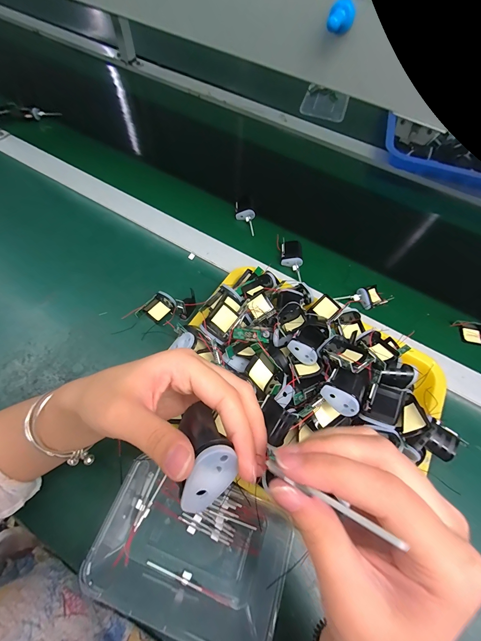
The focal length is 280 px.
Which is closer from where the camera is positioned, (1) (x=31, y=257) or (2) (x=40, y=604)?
(2) (x=40, y=604)

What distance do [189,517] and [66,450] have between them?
0.158 metres

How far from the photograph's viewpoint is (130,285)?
44.3 cm

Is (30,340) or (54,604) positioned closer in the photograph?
(54,604)

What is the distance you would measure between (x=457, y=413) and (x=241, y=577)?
332 mm

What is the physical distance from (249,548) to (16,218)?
60.9 centimetres

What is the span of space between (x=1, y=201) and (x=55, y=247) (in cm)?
14.9

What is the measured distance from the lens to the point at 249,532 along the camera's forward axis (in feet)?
0.987

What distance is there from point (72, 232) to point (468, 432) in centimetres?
67.5

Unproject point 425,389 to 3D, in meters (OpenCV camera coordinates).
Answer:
(0.234, 0.087, 0.352)

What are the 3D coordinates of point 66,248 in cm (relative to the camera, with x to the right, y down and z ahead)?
(-29.5, -12.3, 46.6)

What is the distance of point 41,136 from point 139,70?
352mm

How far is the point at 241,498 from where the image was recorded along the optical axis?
303 millimetres

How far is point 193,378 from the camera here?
15.4 cm

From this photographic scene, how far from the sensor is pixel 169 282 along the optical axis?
1.476 feet

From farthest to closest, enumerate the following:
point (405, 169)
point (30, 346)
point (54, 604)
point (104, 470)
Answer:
point (405, 169) → point (30, 346) → point (104, 470) → point (54, 604)

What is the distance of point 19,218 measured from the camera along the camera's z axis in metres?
0.481

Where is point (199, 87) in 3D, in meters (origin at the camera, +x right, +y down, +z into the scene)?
(-0.113, -0.646, 0.754)

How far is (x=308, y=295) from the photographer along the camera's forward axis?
1.277ft

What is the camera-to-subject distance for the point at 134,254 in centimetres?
46.8

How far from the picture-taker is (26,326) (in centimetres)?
39.3

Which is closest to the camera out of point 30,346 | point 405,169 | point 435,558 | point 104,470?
point 435,558

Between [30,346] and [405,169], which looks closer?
[30,346]
